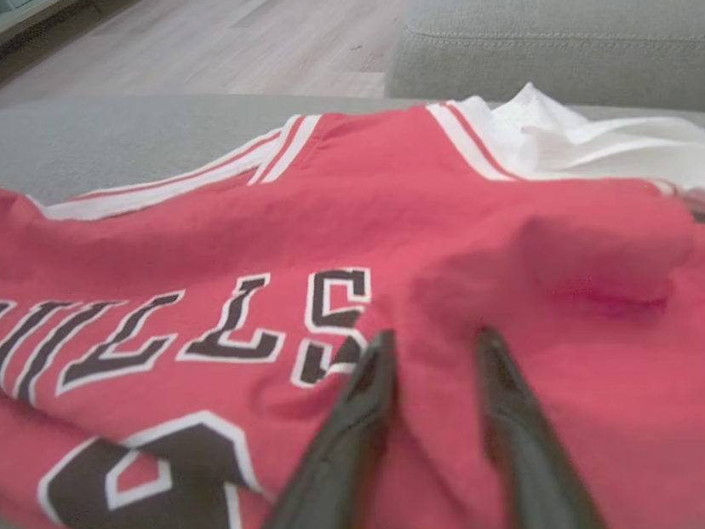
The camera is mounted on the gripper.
How much farther off is the point at (x=151, y=150) than the point at (x=521, y=175)?
Seen from the camera, the point at (x=151, y=150) lies further off than the point at (x=521, y=175) by about 4.5 inches.

How much farther off is the point at (x=601, y=14) than the point at (x=118, y=144)?
Seen from the camera, the point at (x=601, y=14) lies further off than the point at (x=118, y=144) by about 2.1 inches.

How much farther off is the point at (x=214, y=81) than the point at (x=22, y=160)?
Seen from the camera, the point at (x=214, y=81) lies further off than the point at (x=22, y=160) by about 40.2 inches.

Give me the range from the camera to the point at (x=30, y=170).
In this image, the depth of the point at (x=30, y=170) is roughly 12.0 inches.

